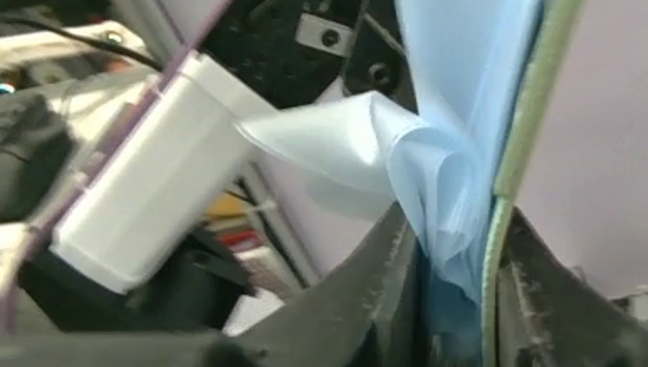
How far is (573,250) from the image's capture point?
0.773 metres

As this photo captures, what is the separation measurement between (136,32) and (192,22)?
0.052m

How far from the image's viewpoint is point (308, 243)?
84.0 cm

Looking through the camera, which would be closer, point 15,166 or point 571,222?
point 15,166

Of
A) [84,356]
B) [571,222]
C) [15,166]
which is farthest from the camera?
[571,222]

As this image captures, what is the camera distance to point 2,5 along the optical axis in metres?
0.634

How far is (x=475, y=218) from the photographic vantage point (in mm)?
115

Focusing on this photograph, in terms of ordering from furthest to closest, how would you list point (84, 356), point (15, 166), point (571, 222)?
point (571, 222) → point (15, 166) → point (84, 356)

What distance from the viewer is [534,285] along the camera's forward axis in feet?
0.312

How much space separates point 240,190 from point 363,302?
2.302 feet

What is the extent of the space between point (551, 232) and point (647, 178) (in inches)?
4.74

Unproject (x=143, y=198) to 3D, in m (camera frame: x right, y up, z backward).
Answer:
(-0.091, -0.007, -0.408)

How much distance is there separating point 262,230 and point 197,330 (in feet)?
1.101

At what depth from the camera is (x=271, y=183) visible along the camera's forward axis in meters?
0.796

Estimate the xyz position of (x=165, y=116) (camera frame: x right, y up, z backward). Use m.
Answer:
(-0.074, 0.033, -0.371)

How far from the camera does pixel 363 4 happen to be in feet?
0.724

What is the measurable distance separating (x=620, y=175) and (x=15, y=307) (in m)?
0.538

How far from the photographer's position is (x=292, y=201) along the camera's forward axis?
807 millimetres

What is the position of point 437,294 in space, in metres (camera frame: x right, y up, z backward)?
(0.018, -0.018, -0.117)

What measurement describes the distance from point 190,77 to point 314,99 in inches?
2.38

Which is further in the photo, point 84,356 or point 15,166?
point 15,166

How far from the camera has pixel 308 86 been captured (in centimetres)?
33.0
